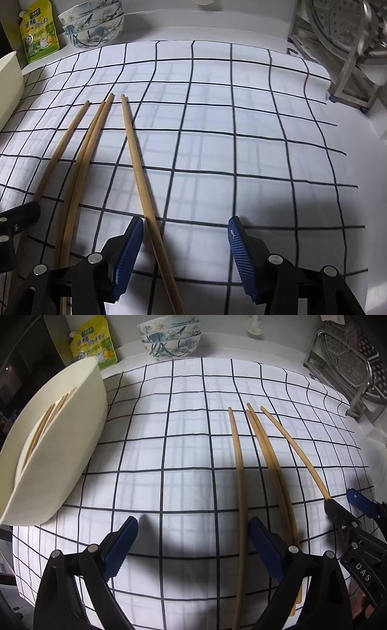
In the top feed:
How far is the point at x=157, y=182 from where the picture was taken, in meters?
About 0.142 meters.

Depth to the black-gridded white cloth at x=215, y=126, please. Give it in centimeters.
About 17.3 centimeters.

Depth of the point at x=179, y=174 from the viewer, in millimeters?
About 145 millimeters.

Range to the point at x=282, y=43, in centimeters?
About 32.1 centimeters.

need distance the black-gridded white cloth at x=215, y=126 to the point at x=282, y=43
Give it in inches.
About 12.1 inches.

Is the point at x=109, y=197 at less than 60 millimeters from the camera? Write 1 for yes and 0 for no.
0

